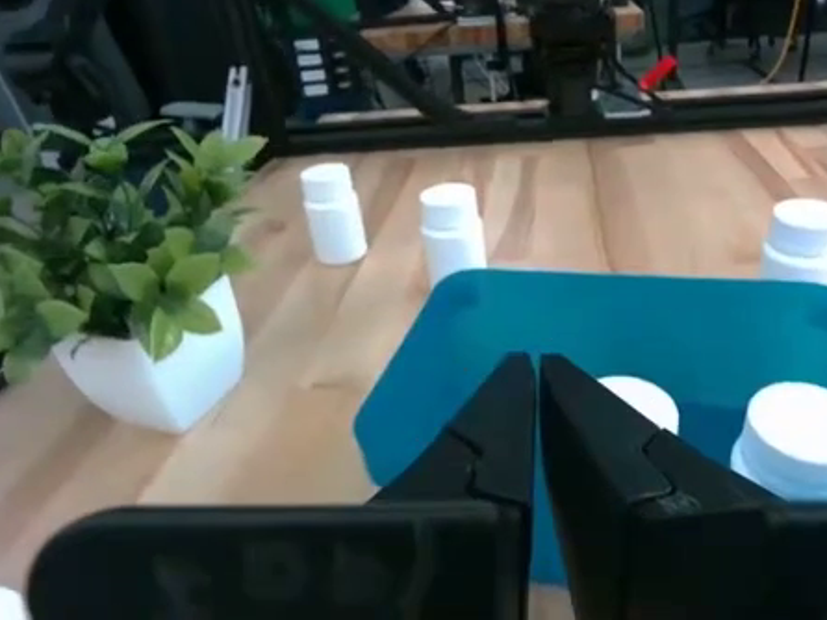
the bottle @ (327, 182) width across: 38 mm
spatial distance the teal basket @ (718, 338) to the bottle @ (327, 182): 290 mm
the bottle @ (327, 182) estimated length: 78 mm
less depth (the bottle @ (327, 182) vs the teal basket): the teal basket
